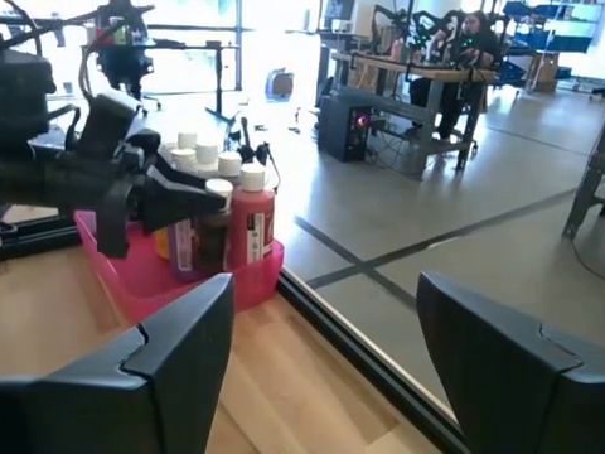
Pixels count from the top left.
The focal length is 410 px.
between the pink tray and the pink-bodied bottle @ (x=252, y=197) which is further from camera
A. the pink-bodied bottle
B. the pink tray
B. the pink tray

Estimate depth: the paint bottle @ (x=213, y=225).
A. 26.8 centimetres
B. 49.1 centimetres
B. 49.1 centimetres

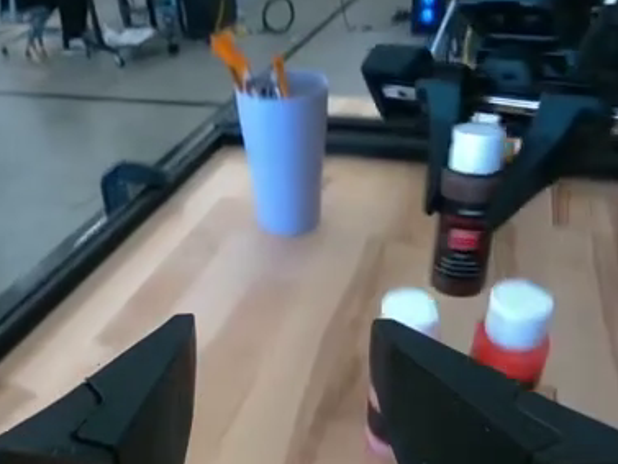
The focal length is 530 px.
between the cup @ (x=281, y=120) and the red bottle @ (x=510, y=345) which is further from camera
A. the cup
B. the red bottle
A. the cup

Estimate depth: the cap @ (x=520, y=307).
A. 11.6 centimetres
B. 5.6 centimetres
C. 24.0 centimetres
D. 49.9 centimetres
C. 24.0 centimetres

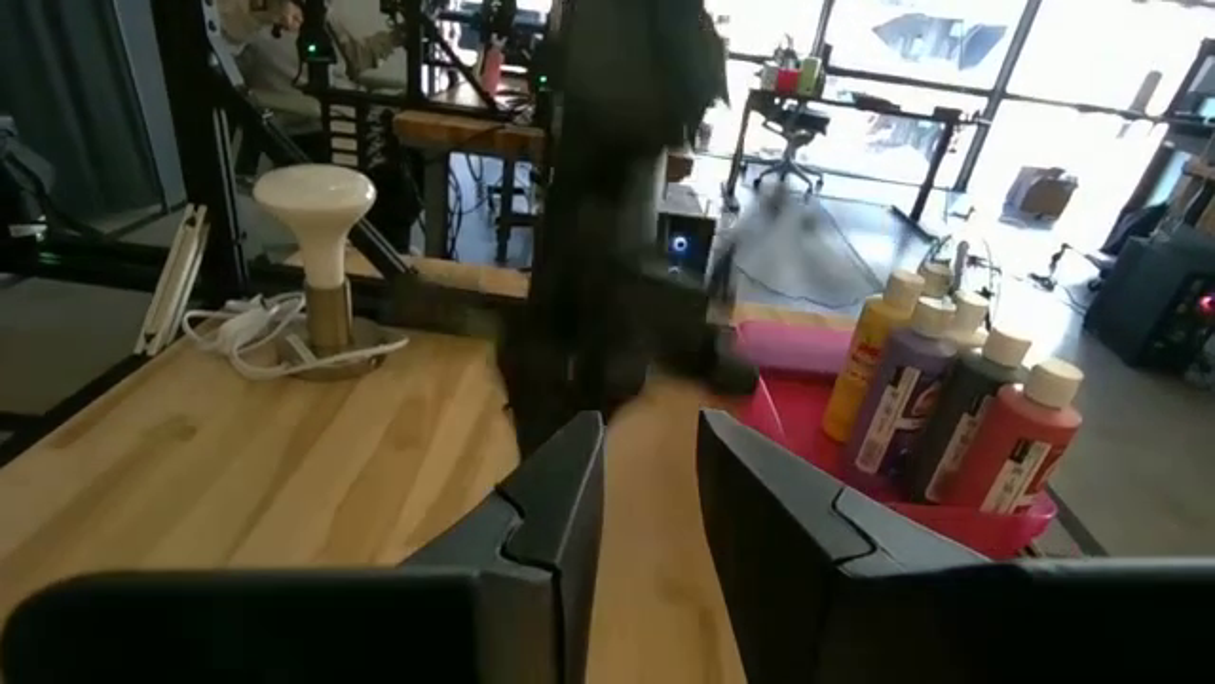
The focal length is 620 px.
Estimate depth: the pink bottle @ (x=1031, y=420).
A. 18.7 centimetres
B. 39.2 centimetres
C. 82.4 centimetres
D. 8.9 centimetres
B. 39.2 centimetres

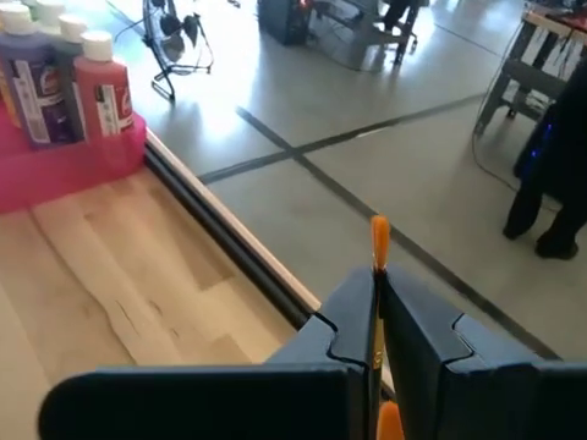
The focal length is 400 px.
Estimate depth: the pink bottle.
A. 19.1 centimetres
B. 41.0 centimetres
B. 41.0 centimetres

